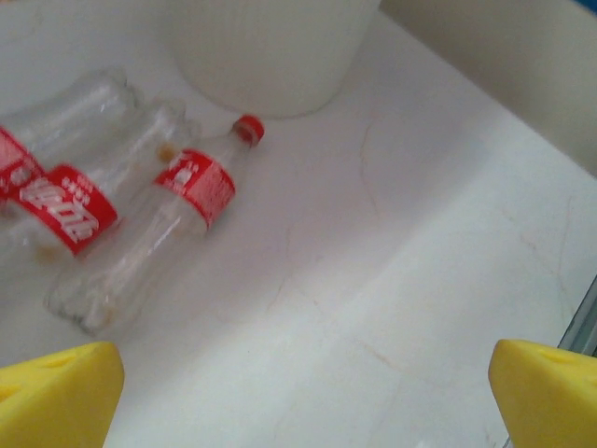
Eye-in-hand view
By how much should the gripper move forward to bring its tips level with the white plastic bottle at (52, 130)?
9 in
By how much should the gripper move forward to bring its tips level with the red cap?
12 in
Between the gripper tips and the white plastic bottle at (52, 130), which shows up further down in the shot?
The gripper tips
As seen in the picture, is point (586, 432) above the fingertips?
Nope
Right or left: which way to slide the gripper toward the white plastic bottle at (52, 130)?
Left
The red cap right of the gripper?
Nope
